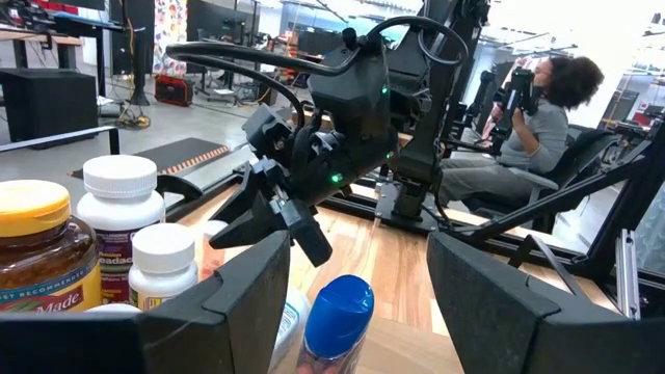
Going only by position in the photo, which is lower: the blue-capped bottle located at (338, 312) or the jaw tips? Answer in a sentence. The blue-capped bottle located at (338, 312) is lower in the photo.
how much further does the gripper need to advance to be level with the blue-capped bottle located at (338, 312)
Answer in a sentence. Projected onto the approach axis, the distance from the fingertips to the blue-capped bottle located at (338, 312) comes to 3.3 inches.
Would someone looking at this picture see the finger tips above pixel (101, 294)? Yes.
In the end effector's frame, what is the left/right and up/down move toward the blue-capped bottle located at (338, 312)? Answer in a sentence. The in-plane displacement from the gripper axis to the blue-capped bottle located at (338, 312) amounts to 0.3 inches left and 3.8 inches down.
